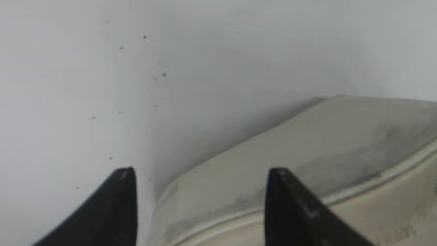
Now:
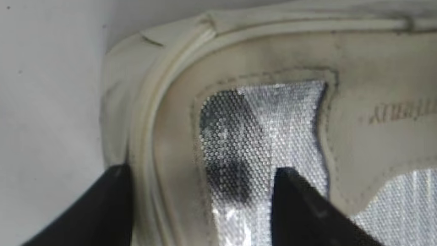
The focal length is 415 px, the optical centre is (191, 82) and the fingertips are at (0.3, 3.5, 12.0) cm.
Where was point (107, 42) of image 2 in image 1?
[155, 188]
